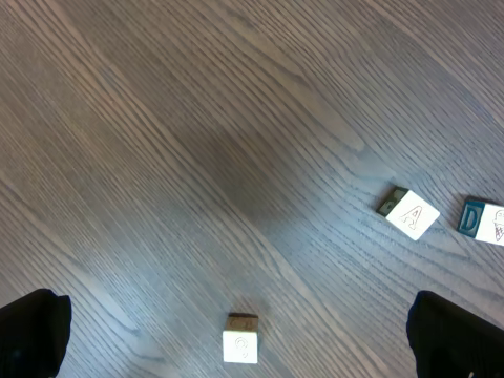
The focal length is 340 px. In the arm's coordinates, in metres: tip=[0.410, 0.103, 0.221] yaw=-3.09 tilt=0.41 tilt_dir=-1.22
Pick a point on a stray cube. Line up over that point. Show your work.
Stray cube: pixel (240, 338)
Going straight down, the gripper lands at: (255, 210)
Gap right in the picture ≈ -0.011 m
Gap up in the picture ≈ -0.112 m
Picture right, in the arm's axes = (cos(yaw), sin(yaw)) = (cos(-3.09), sin(-3.09)) = (-0.999, -0.052)
Picture up, in the arm's axes = (-sin(yaw), cos(yaw)) = (0.052, -0.999)
Move = gap right · picture right + gap up · picture up = -0.011 · (-0.999, -0.052) + (-0.112) · (0.052, -0.999) = (0.005, 0.112) m
Target = tip + move = (0.410, 0.103) + (0.005, 0.112) = (0.415, 0.215) m
Distance to move = √(0.005² + 0.112²) = 0.112 m
Lined up already (within 0.02 m)? 0.112 ≥ 0.02, so no
